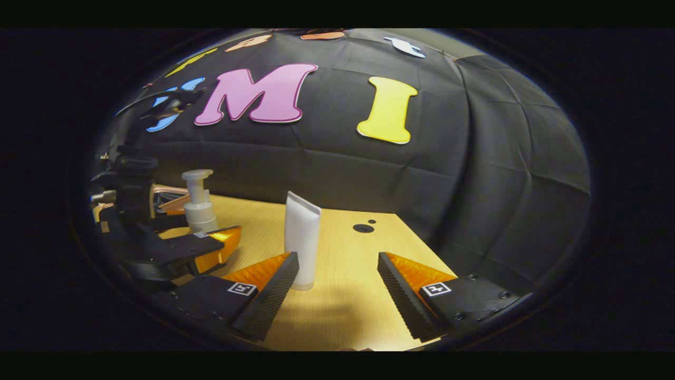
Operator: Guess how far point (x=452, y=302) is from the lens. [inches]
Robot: ~2.0 in
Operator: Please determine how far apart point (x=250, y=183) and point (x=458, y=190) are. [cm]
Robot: ~80.3 cm
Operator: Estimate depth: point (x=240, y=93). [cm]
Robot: ~36.5 cm
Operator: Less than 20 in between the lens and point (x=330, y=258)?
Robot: yes
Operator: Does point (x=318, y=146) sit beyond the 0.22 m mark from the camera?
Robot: yes
